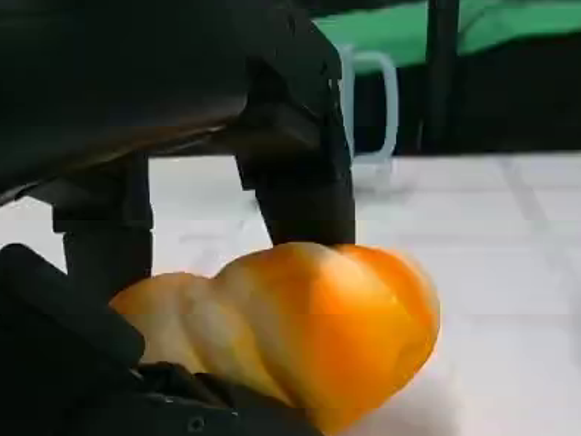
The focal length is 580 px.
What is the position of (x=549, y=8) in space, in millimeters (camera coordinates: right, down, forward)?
(215, -174, 508)

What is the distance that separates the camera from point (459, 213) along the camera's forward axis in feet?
1.182

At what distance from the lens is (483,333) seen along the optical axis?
0.749ft

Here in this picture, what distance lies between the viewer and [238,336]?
0.118 metres

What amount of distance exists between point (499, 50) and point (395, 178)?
15.1cm

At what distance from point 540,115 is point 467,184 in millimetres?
126

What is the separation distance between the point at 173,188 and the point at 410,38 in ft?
0.787

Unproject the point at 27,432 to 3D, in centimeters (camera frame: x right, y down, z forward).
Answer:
(-3.9, 3.1, 8.0)

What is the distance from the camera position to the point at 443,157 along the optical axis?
1.638 ft

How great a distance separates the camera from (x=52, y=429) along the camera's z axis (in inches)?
3.22

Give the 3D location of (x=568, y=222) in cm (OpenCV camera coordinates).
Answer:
(15.4, 0.3, 33.1)

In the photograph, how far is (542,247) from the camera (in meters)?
0.301

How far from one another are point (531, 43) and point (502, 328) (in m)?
0.339

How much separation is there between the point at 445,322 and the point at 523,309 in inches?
1.33

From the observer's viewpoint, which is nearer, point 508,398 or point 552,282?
point 508,398

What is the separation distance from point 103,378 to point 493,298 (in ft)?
0.674

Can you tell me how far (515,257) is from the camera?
0.292 meters

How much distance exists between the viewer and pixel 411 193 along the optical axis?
40.8 centimetres

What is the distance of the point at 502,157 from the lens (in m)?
0.474
